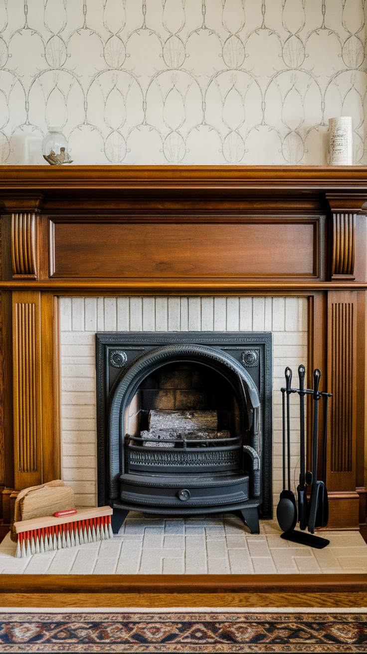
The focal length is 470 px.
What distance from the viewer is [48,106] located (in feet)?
7.32

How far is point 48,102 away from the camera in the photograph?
7.32 ft

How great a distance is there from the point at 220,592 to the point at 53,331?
1.27 metres

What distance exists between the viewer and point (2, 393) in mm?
2217

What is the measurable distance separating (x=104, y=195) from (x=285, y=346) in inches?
41.7

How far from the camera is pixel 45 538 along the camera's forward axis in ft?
6.45

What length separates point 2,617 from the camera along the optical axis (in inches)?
62.6

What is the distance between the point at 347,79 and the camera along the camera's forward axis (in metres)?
2.23

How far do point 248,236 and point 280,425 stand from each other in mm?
892

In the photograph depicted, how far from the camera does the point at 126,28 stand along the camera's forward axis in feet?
7.26

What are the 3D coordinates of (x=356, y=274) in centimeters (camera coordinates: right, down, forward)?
(79, -24, 214)

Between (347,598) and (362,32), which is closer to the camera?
(347,598)

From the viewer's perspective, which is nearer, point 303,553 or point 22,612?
point 22,612

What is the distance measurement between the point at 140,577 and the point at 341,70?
2.38 m

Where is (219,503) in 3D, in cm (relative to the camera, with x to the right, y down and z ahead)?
(16, 77, 205)

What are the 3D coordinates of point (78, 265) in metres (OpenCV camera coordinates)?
(-0.48, -0.28, 2.14)

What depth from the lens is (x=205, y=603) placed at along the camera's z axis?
1.63 meters

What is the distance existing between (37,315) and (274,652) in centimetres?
157

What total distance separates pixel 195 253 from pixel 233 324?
369mm

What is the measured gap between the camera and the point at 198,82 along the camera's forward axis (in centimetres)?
223
